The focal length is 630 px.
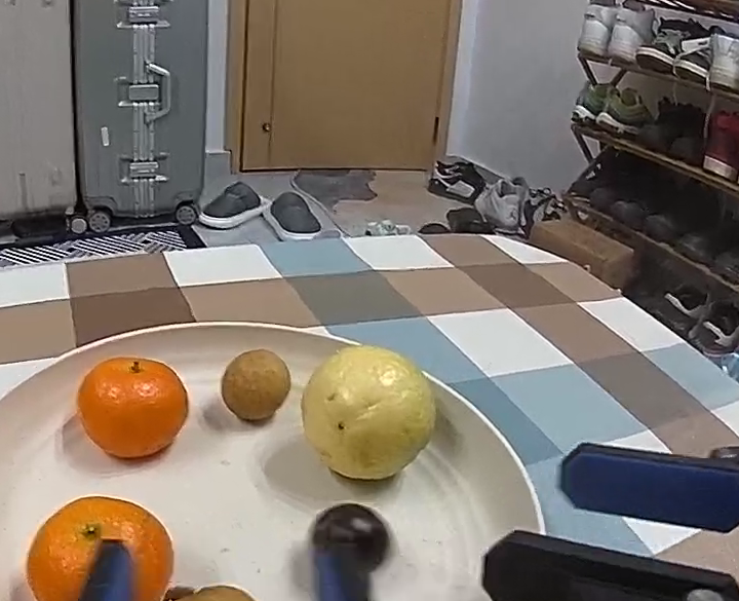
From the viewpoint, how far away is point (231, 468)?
27.5 centimetres

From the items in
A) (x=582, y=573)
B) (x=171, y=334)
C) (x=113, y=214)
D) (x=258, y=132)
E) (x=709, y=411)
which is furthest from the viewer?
(x=258, y=132)

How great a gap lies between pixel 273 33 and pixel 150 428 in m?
2.54

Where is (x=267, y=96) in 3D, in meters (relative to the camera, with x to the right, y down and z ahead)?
(-0.402, -0.885, 2.595)

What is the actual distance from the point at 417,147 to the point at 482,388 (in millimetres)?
2764

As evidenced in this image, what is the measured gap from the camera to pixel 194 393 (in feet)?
1.03

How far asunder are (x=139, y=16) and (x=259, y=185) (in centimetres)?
100.2

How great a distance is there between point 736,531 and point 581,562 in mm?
238

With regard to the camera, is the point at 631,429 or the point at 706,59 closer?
the point at 631,429

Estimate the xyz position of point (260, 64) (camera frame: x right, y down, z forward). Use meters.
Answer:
(-0.416, -1.009, 2.520)

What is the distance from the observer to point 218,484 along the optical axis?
26.5 cm

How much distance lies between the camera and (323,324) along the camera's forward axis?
0.42 meters

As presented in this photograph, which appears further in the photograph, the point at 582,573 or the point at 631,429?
the point at 631,429

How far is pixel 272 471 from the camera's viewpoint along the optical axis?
10.95 inches

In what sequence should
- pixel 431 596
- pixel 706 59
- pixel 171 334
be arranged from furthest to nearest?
1. pixel 706 59
2. pixel 171 334
3. pixel 431 596

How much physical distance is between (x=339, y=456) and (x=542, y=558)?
0.13m

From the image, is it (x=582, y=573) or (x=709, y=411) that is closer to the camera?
(x=582, y=573)

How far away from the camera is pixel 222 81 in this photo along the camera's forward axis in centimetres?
248.2

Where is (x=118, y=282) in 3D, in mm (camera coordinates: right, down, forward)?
(-184, -17, 441)

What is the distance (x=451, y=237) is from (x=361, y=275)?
0.15 meters

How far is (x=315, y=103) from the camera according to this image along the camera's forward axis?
2.71 metres

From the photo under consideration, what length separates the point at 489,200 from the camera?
2.58 metres

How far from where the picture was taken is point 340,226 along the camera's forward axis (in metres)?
2.26
